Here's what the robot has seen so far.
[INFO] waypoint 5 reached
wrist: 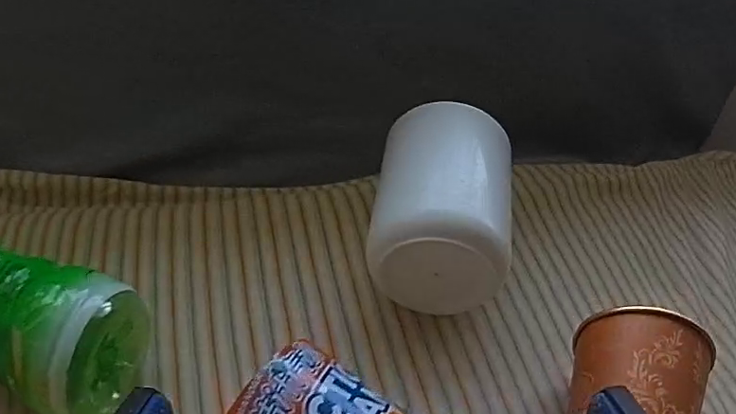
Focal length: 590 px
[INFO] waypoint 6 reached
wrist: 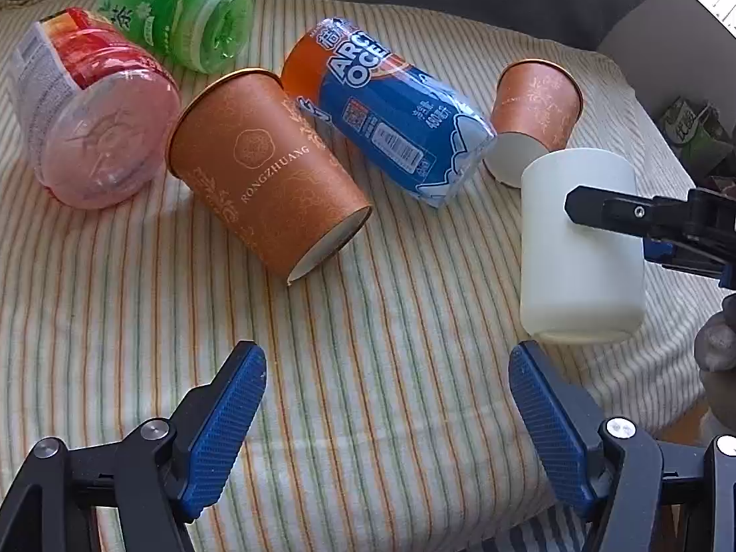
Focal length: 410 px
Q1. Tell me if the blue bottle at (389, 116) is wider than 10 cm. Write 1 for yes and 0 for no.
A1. 0

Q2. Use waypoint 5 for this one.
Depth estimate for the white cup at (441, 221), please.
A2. Maybe 25.7 cm.

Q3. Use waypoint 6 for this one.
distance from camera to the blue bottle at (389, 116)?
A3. Depth: 20.8 cm.

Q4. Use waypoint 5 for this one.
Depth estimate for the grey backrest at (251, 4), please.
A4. It's 30.7 cm away.

